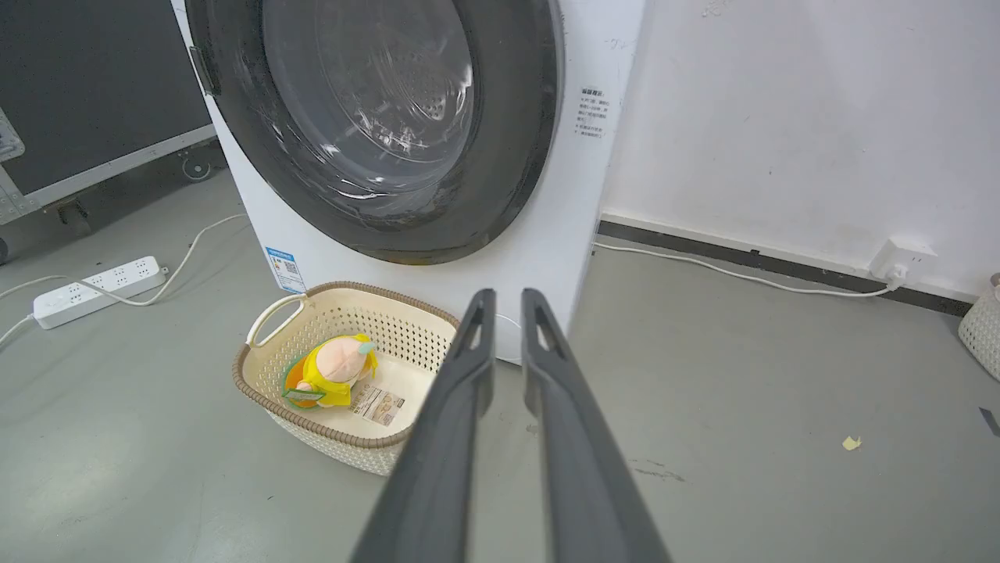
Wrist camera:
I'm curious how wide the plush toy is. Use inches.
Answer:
Roughly 3.8 inches.
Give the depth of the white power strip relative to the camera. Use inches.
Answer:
Roughly 33.3 inches.
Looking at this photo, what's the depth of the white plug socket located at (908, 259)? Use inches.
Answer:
Roughly 31.9 inches.
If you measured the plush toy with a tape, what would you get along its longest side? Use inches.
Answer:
Roughly 5.7 inches.
